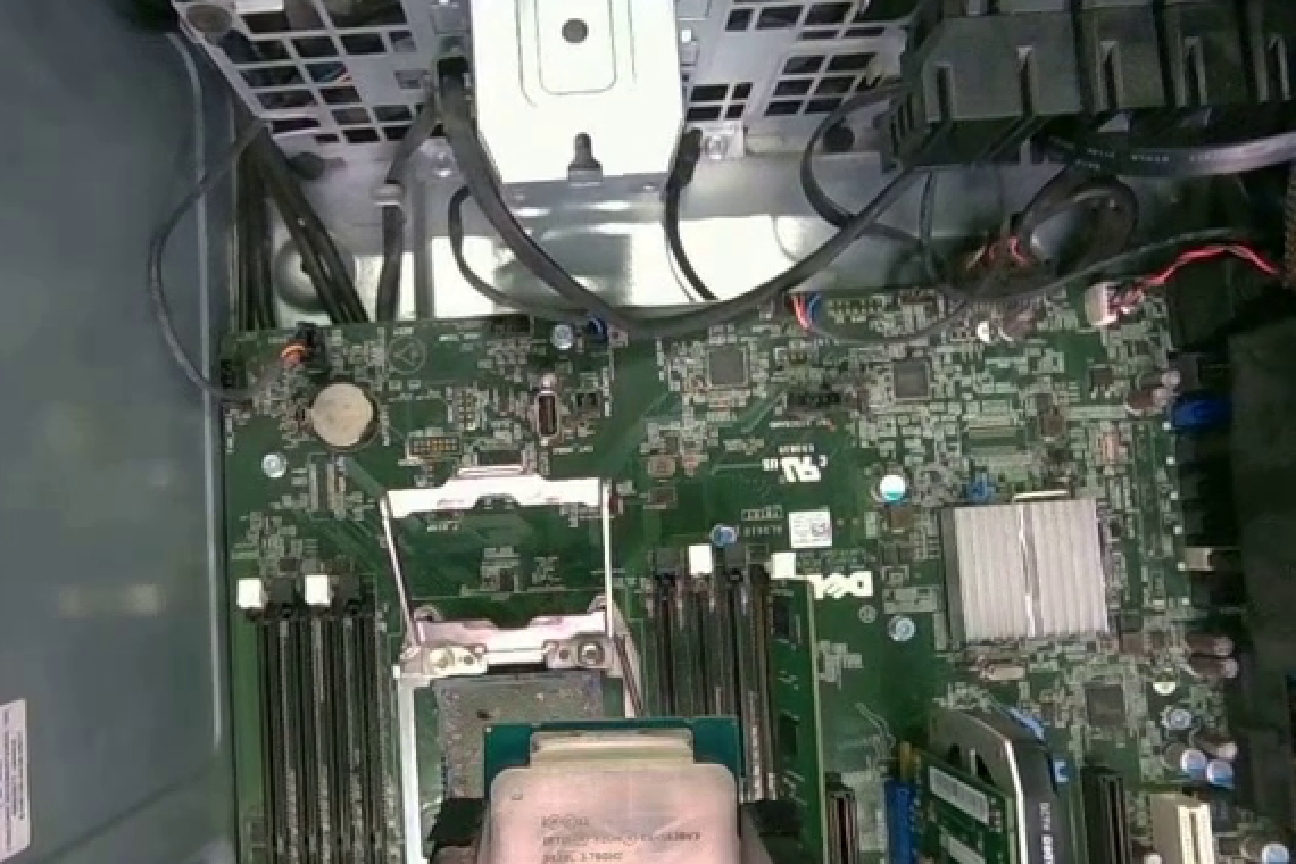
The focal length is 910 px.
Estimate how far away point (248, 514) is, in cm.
28.7
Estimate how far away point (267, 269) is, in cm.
30.6
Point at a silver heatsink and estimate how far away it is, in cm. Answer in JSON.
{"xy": [1026, 562], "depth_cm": 27.2}
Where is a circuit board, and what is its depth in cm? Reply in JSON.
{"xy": [787, 460], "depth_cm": 28.5}
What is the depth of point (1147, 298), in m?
0.286
